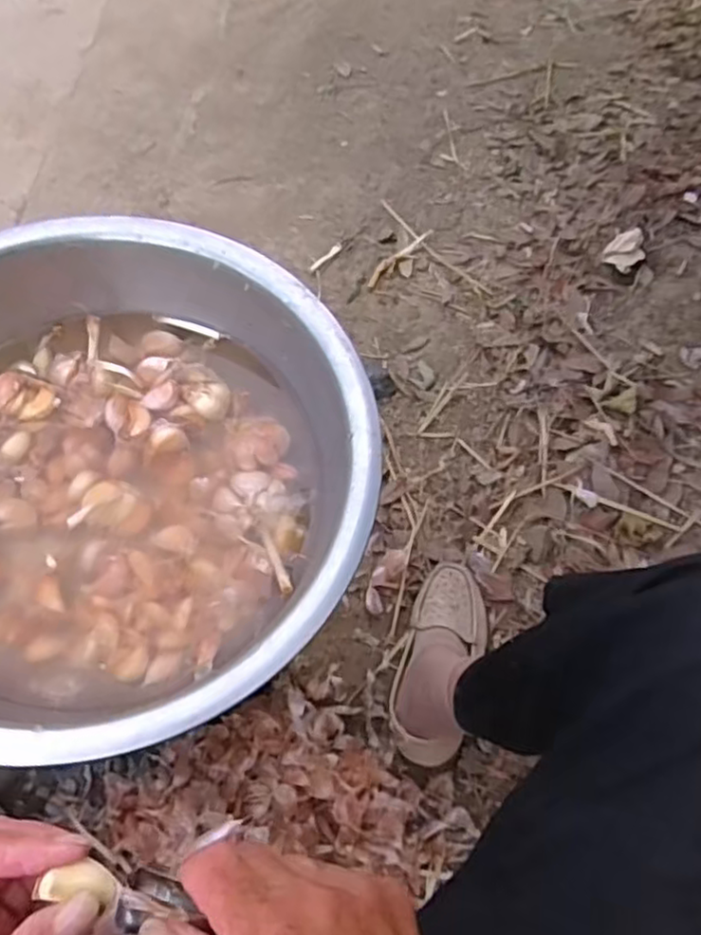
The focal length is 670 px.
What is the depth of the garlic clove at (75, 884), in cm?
27.3
